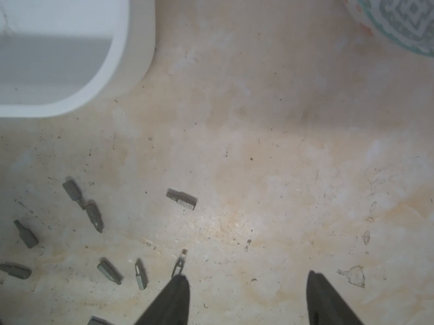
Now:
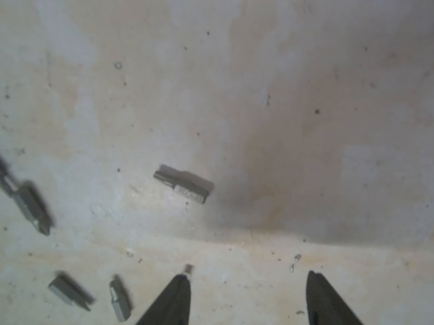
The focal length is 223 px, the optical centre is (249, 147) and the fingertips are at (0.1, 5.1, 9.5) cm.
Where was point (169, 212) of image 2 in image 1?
[173, 216]
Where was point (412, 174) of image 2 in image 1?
[305, 190]
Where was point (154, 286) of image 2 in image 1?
[162, 266]
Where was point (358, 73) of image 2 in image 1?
[269, 140]
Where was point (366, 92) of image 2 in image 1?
[274, 149]
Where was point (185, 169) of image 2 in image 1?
[182, 191]
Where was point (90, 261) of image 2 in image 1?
[123, 250]
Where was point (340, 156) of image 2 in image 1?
[266, 181]
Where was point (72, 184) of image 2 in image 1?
[118, 201]
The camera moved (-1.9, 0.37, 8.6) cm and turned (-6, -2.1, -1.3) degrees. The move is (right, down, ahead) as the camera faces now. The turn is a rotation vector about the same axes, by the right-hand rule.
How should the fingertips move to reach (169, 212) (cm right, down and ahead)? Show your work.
In image 1: (173, 216)
Lens distortion: small, but non-square pixels can throw off triangulation
Depth ≈ 10.5 cm
Right of the camera ≈ -3.8 cm
Down from the camera ≈ 2.8 cm
Offset = (right, down, depth) − fingertips = (-3.8, 2.8, 10.5) − (0.1, 5.1, 9.5) = (-3.9, -2.3, 1.0) cm
Is that point where the fingertips would close? no
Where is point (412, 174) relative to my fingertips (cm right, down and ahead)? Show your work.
In image 1: (305, 190)
Lens distortion: small
Without the rotation = (305, 190) rotated by (6, 2.1, 1.3) degrees = (312, 168)
Disparity in x = 312 − 412 = -100 px
Pixels from centre = 312 − 249 = 63 px
Depth = (focal length × move right − pixels from centre × move ahead) ÷ disparity = (223 × (-1.9) − 63 × 8.6) ÷ (-100) = (-423.7 − 541.8) ÷ (-100) = -965.5 ÷ (-100) = 9.7 cm
Right of the camera = (x − centre x) × depth ÷ focal length = (412 − 249) × 9.7 ÷ 223 = 7.1 cm
Down from the camera = (y − centre y) × depth ÷ focal length = (174 − 147) × 9.7 ÷ 223 = 1.2 cm
Offset = (right, down, depth) − fingertips = (7.1, 1.2, 9.7) − (0.1, 5.1, 9.5) = (7.0, -3.9, 0.2) cm
Is that point where the fingertips would close? no
